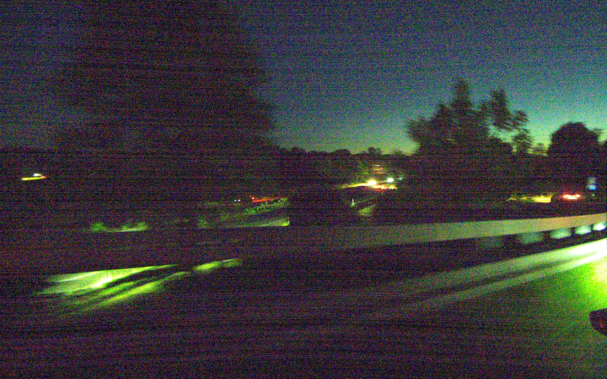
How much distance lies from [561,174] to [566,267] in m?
69.2

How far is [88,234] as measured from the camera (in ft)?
93.5

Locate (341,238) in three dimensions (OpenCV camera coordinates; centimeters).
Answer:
(182, 232, 1605)

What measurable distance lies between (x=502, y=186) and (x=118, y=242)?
31265 mm

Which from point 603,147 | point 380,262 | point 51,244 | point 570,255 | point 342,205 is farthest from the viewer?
point 603,147

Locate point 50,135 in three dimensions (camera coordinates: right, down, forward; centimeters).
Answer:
(-848, -178, 1033)

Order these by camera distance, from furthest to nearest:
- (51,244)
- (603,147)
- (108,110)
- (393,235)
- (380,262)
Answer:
(603,147)
(393,235)
(108,110)
(51,244)
(380,262)

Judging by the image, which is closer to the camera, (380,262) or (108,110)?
(380,262)

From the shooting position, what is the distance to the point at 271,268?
7.14 ft

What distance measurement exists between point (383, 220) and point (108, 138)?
2016cm

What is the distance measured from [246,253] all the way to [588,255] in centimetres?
1049

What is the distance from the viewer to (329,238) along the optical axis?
54.6ft

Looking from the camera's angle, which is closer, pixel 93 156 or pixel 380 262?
pixel 380 262

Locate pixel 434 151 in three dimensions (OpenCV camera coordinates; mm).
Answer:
(4998, -1507, 12083)

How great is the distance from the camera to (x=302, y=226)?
22.4 metres

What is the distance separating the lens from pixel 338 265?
2.44 meters

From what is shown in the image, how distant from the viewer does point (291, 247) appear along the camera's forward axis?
13801 millimetres

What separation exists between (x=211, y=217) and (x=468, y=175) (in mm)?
13224

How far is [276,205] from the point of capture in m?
56.3

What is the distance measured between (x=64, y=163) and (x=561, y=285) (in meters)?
13.5

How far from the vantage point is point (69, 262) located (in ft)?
26.5

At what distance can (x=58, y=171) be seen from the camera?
33.7 ft

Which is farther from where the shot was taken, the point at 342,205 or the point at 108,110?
the point at 342,205
